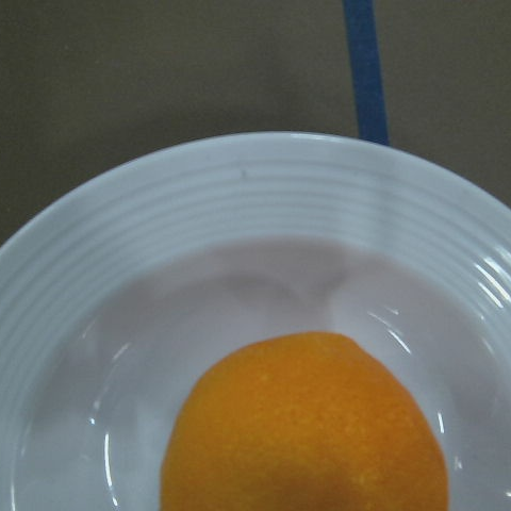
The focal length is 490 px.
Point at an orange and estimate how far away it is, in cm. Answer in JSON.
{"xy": [297, 425], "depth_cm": 13.5}
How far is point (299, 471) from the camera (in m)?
0.13
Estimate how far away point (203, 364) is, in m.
0.16
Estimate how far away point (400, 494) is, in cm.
13.2
